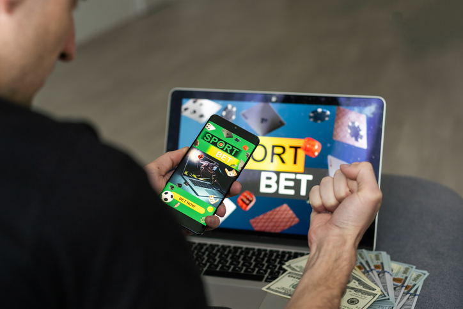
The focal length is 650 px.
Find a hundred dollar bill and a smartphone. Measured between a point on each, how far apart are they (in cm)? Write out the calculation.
Hundred dollar bill: at (389, 277), depth ~ 93.0 cm
Smartphone: at (208, 172), depth ~ 96.2 cm
Gap across the image ~ 29.8 cm
Depth gap = 96.2 - 93.0 = 3.2 cm
Straight-line distance = sqrt(gap across the image**2 + depth gap**2) = sqrt(29.8**2 + 3.2**2) = 30.0 cm
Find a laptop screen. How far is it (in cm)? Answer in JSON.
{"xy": [283, 150], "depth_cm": 108.4}
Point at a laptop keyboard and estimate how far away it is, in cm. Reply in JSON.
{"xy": [241, 261], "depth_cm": 101.7}
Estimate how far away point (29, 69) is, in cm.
63.6
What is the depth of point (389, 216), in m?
1.092
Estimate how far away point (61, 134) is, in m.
0.600
